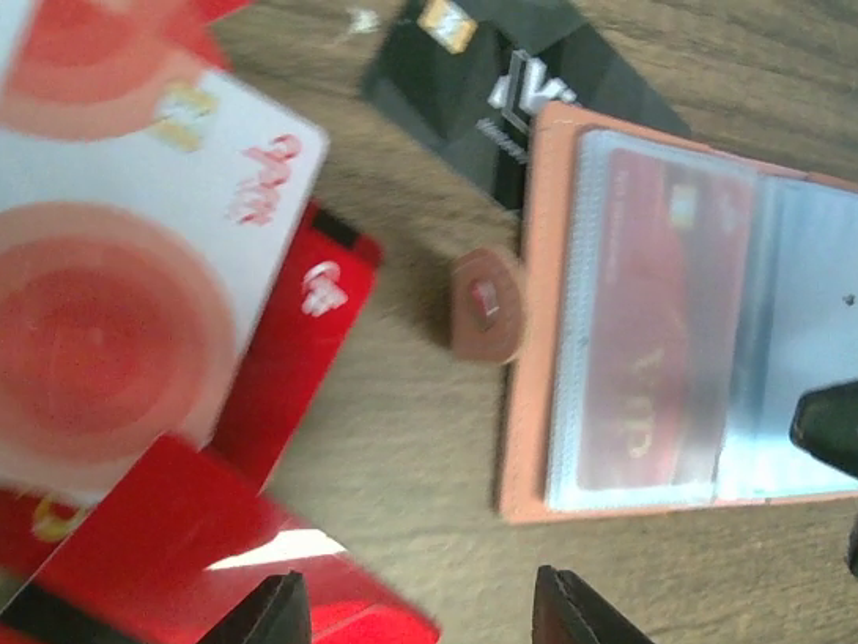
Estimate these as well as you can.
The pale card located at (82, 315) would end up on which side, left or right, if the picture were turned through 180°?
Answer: right
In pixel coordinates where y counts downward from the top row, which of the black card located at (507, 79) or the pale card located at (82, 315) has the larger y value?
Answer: the pale card
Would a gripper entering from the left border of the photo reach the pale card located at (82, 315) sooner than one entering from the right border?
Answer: yes
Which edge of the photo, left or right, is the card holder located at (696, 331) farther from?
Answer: left
